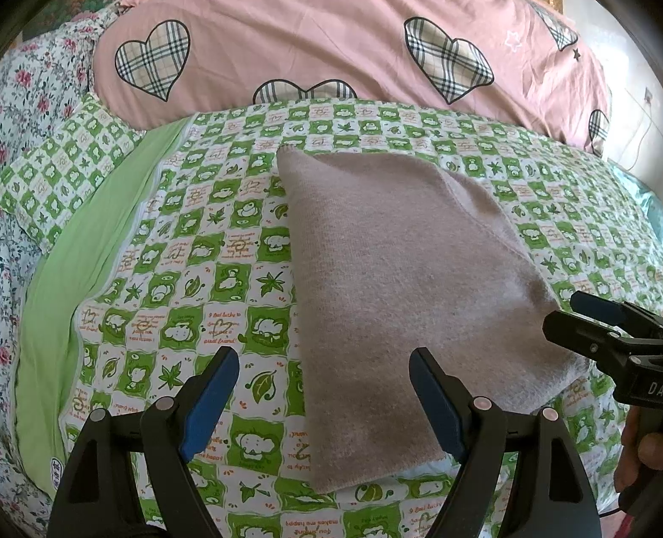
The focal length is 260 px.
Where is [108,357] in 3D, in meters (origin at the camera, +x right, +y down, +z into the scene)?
(-0.219, 0.084, 0.176)

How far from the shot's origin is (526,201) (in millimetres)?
304

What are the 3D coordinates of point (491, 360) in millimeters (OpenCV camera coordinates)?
(108, 60, 144)

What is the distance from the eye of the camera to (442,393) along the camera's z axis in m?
0.078

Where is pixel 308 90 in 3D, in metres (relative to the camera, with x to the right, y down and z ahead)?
(-0.041, -0.345, 0.419)

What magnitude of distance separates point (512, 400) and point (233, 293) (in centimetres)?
24.2

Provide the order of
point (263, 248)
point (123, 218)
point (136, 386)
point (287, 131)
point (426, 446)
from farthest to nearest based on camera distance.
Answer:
point (287, 131) → point (123, 218) → point (263, 248) → point (136, 386) → point (426, 446)

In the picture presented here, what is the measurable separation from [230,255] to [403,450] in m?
0.234

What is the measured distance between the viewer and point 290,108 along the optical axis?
0.414 metres

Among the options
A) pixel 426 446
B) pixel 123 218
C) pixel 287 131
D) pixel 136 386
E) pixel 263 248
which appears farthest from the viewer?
pixel 287 131

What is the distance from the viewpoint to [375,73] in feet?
1.280

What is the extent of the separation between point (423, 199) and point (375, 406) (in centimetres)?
18.3

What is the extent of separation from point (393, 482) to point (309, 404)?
0.080 meters

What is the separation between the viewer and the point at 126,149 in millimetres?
400

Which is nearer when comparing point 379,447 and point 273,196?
point 379,447

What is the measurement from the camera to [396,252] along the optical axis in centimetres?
18.4

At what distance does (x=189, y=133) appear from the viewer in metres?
0.399

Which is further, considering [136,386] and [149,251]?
[149,251]

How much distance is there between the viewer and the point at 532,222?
0.277m

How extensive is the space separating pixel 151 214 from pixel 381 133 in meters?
0.374

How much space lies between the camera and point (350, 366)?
0.140 meters

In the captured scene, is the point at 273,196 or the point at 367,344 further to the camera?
the point at 273,196

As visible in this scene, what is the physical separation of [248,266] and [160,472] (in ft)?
0.720
